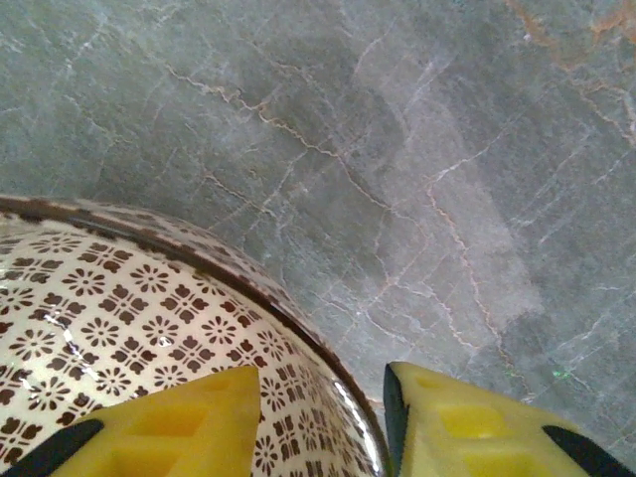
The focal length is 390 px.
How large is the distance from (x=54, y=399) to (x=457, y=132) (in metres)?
0.136

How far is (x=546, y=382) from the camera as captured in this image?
0.139m

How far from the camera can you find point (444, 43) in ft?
0.324

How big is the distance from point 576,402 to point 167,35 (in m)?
0.180

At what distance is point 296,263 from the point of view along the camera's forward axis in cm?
11.9

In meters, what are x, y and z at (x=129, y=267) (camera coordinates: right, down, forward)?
(-0.049, 0.008, 0.103)

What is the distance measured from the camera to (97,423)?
0.065 metres

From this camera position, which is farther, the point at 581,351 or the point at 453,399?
the point at 581,351

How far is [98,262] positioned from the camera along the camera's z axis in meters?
0.101

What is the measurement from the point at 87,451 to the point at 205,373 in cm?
5.9

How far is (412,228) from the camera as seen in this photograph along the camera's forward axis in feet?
0.381

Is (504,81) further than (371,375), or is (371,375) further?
(371,375)

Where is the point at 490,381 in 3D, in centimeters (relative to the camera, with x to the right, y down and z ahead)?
(6.3, 5.0, 13.8)

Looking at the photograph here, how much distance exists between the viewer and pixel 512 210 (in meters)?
0.116

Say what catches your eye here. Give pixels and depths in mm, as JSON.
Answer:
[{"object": "bowl", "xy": [109, 319], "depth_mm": 109}]

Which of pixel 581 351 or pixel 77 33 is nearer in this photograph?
pixel 77 33

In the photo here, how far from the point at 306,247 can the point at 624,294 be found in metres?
0.106

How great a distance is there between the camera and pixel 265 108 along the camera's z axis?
0.102 meters
